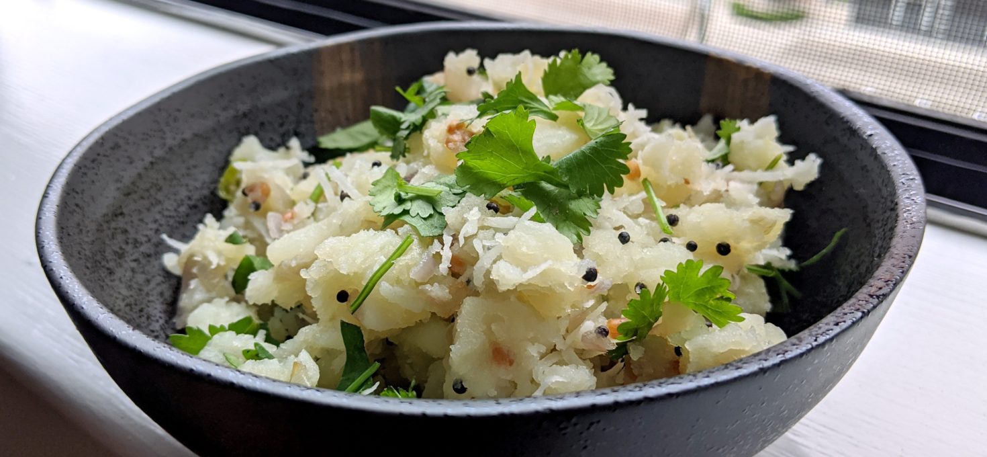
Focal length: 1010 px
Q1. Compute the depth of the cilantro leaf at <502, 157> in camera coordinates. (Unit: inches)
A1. Depth: 7.8 in.

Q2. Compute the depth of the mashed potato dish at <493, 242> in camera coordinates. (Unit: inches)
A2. Depth: 7.3 in.

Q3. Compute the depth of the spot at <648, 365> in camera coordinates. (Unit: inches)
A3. Depth: 7.3 in.

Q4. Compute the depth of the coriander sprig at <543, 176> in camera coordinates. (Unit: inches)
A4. Depth: 7.8 in.

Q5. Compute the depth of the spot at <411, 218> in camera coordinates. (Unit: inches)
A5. Depth: 7.7 in.

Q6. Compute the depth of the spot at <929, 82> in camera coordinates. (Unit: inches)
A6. Depth: 11.6 in.

